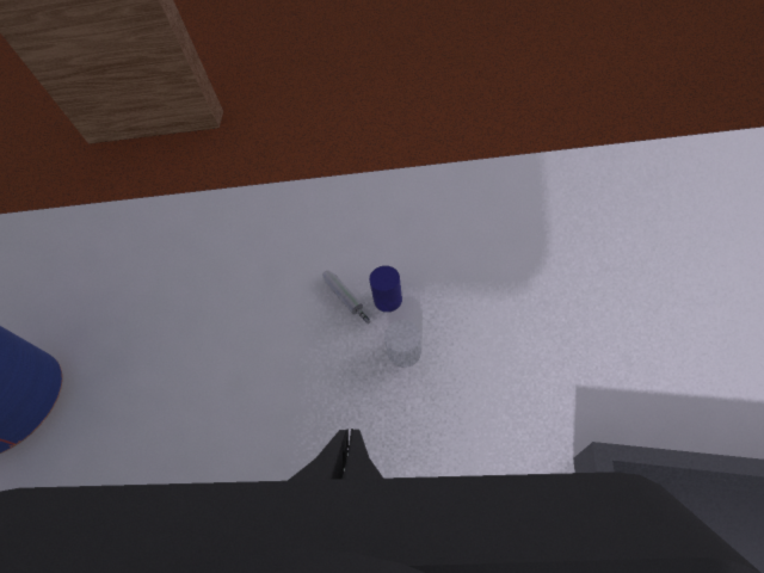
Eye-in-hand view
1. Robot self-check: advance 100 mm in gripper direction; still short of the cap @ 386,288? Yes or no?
yes
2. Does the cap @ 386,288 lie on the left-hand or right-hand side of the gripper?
right
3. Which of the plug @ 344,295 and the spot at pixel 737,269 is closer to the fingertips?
the plug @ 344,295
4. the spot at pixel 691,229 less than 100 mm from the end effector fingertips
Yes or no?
no
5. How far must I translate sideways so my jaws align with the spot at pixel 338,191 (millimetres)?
left by 23 mm
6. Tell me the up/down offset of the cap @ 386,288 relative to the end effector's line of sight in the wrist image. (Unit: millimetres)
up by 34 mm
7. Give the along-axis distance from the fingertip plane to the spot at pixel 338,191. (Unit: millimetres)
244 mm
